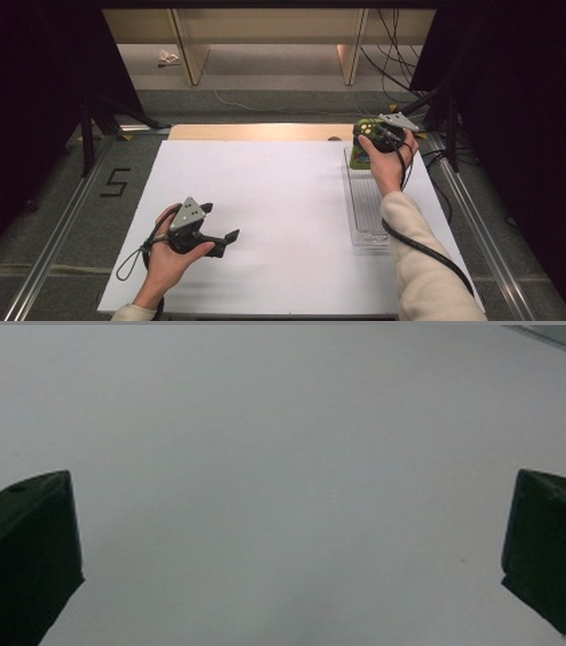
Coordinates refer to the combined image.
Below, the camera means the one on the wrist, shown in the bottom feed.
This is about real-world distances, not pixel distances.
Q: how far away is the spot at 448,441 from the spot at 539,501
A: approximately 17.2 cm
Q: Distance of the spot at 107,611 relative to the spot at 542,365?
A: approximately 30.6 cm
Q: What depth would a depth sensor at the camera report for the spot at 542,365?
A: approximately 31.0 cm
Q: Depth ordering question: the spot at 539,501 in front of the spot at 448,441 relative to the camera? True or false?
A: true
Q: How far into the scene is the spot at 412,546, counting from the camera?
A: approximately 21.0 cm
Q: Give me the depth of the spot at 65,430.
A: approximately 23.8 cm
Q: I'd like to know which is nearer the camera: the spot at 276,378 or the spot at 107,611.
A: the spot at 107,611
